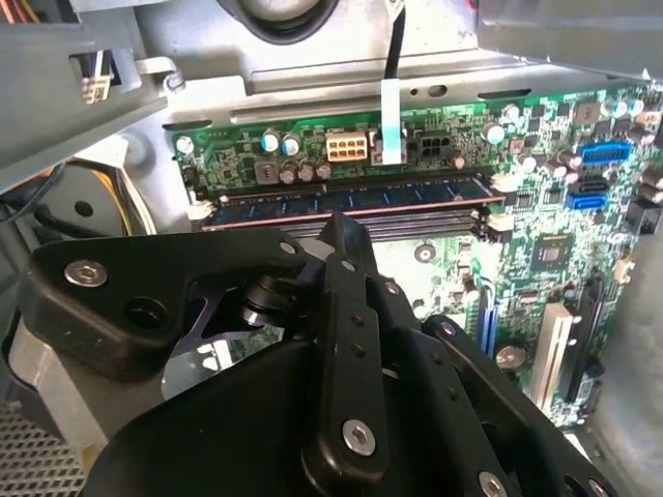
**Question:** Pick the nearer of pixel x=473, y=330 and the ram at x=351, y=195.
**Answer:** Comparing pixel x=473, y=330 with the ram at x=351, y=195, the nearer to the camera is the ram at x=351, y=195.

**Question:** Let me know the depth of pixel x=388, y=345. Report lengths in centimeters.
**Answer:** In this image, the depth of pixel x=388, y=345 is roughly 10.0 centimeters.

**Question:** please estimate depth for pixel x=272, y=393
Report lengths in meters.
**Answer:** The camera sees pixel x=272, y=393 at a depth of 0.072 meters.

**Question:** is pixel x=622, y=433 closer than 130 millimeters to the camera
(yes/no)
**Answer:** no

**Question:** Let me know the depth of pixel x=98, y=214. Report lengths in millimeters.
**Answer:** The estimated depth of pixel x=98, y=214 from the camera is 229 millimeters.

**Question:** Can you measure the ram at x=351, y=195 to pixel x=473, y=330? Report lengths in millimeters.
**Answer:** The estimated distance from pixel x=473, y=330 to the ram at x=351, y=195 is 129 millimeters.

